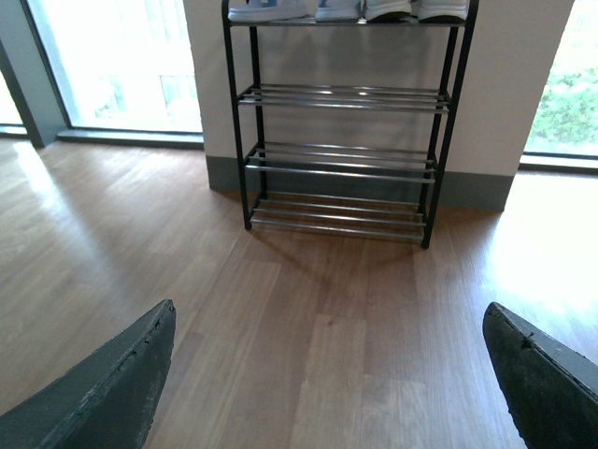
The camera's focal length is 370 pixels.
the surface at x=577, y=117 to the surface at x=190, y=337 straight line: 141.2 cm
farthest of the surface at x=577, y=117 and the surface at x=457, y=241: the surface at x=577, y=117
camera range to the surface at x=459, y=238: 101.3 cm
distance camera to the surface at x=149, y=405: 8.5 cm
